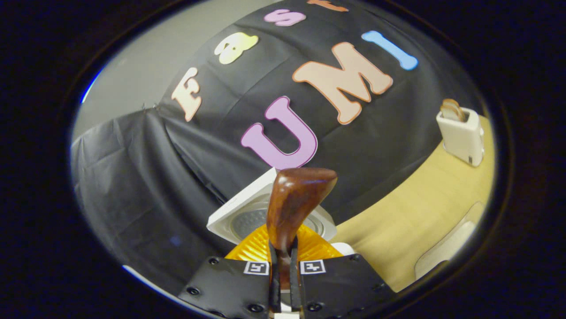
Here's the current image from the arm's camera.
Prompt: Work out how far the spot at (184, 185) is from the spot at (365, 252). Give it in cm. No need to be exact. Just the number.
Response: 78

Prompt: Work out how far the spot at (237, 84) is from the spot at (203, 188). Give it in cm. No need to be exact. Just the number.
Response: 55

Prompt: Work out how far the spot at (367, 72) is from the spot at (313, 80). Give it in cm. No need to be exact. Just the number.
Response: 23

